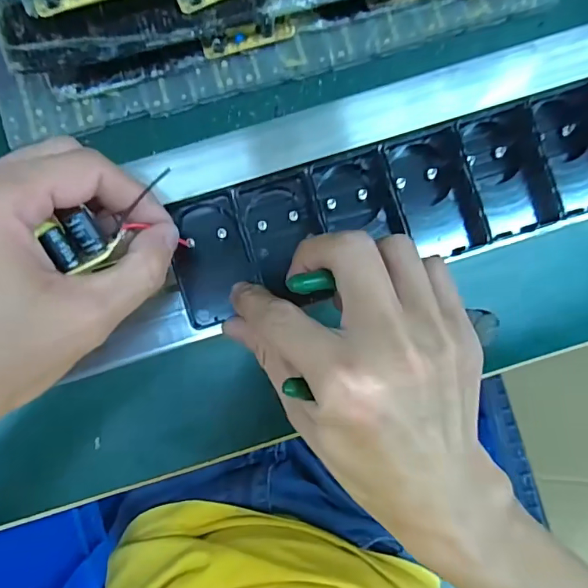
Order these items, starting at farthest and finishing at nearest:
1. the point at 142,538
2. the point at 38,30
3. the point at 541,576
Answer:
1. the point at 142,538
2. the point at 38,30
3. the point at 541,576

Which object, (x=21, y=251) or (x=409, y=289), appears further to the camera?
(x=409, y=289)

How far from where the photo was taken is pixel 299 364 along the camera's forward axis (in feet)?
0.652

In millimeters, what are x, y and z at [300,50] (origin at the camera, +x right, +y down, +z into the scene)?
(2, -171, 321)

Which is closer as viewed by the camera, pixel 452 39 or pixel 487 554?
pixel 487 554

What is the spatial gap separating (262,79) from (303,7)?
0.167ft

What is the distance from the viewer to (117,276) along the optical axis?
7.32 inches

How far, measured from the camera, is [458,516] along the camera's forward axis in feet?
0.707

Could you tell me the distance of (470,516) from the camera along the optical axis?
0.718 feet

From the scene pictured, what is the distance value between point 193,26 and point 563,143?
9.37 inches

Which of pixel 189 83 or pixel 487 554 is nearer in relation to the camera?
pixel 487 554

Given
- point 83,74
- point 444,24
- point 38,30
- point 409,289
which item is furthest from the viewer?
point 444,24

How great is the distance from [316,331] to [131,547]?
0.361 metres

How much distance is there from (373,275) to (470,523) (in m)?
0.125

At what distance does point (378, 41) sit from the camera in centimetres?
32.7

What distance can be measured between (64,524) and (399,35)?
2.175ft

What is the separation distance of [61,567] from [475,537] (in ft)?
1.792

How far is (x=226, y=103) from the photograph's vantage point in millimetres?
328

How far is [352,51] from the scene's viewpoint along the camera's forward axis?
32.6 centimetres

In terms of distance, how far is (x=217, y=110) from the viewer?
1.067 ft

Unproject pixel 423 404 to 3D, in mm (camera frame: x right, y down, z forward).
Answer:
(52, 45, 192)

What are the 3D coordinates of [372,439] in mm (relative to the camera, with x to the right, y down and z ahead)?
(30, 58, 186)

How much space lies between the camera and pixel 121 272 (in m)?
0.188
